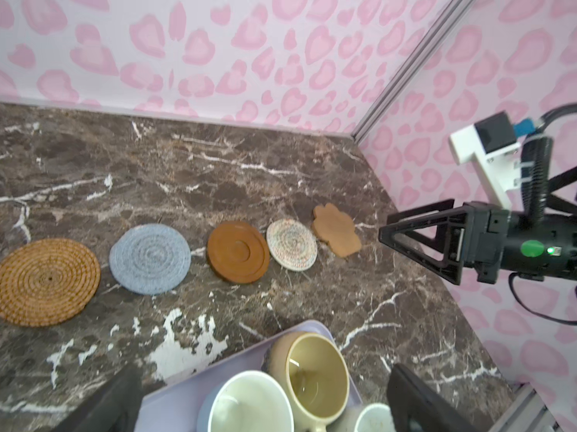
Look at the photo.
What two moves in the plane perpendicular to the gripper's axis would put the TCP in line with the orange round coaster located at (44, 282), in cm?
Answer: 26.0 cm left, then 10.5 cm down
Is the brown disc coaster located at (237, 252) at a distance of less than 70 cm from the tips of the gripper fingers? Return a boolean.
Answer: true
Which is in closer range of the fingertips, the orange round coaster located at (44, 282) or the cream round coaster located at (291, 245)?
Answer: the orange round coaster
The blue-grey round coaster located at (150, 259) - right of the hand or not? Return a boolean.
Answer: false
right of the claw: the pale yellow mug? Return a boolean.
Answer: true
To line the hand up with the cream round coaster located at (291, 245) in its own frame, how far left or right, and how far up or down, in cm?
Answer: 6.0 cm right, then 15.6 cm down
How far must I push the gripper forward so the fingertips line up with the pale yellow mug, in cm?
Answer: 15.6 cm
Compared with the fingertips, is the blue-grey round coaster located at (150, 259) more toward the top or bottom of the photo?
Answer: top
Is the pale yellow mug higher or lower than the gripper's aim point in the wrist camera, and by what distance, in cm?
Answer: 23.1 cm down
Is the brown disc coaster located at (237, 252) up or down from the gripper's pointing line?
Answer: down
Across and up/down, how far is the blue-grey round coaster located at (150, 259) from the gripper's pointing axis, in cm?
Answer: 15.7 cm left, then 11.5 cm down
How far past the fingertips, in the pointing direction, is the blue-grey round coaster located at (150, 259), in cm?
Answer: 25.8 cm
